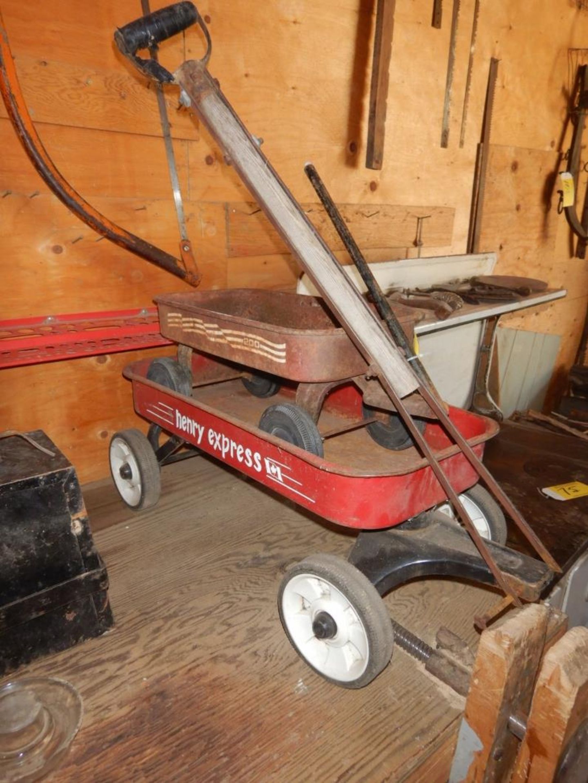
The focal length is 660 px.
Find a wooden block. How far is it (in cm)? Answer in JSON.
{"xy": [356, 219], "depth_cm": 175.7}
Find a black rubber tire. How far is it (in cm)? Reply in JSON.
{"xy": [359, 604], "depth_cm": 90.9}
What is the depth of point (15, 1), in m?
1.122
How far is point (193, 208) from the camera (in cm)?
144.1
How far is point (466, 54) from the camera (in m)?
1.944
